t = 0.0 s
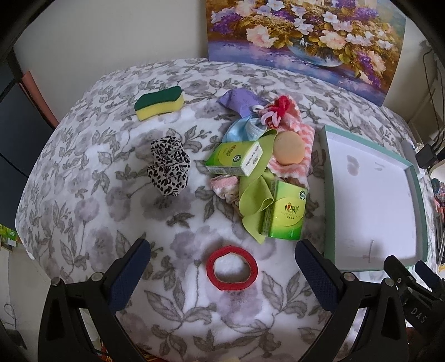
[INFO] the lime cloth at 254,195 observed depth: 7.3in
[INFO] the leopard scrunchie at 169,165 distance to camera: 8.4in
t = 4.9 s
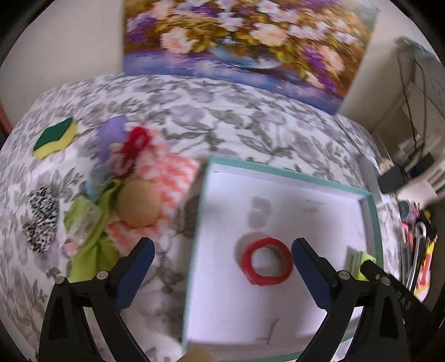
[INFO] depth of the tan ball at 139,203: 6.1in
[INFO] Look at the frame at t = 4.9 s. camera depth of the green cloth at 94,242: 5.2in
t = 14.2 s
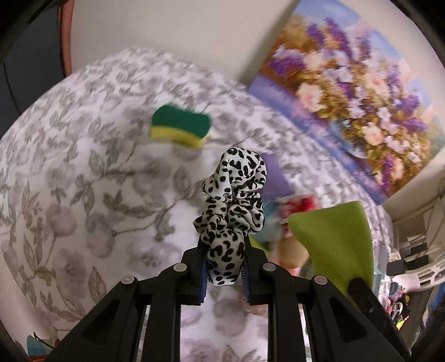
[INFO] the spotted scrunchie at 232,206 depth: 4.5in
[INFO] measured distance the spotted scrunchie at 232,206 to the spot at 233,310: 6.6in
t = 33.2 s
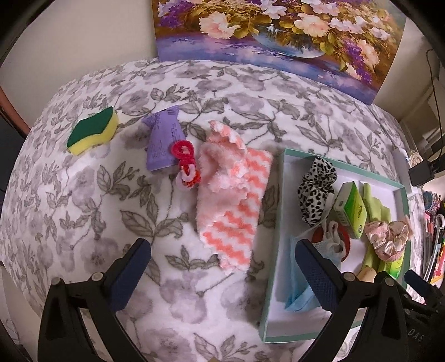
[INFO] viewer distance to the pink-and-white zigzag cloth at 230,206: 7.5in
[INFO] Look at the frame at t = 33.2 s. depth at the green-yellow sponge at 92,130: 8.1in
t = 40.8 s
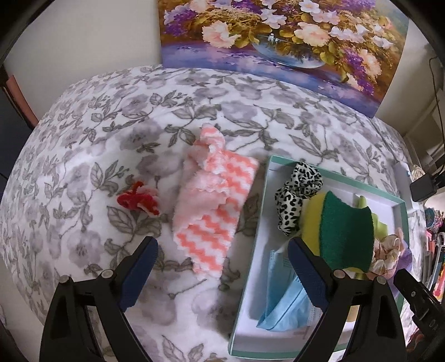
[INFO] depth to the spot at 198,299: 6.3in
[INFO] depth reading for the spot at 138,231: 7.4in
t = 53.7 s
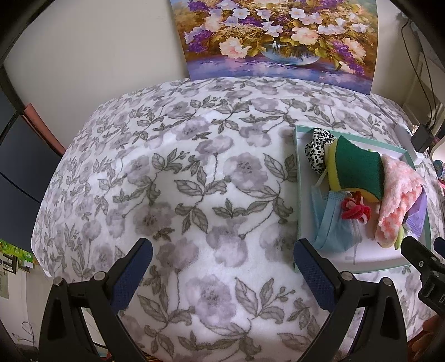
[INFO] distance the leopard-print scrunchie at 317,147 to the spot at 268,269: 7.0in
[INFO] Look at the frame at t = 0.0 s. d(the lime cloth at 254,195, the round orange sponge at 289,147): 3.5in
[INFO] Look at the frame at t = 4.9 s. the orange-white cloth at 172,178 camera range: 7.5in
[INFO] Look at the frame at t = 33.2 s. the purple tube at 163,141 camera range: 8.3in
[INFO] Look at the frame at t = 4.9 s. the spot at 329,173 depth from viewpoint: 10.3in
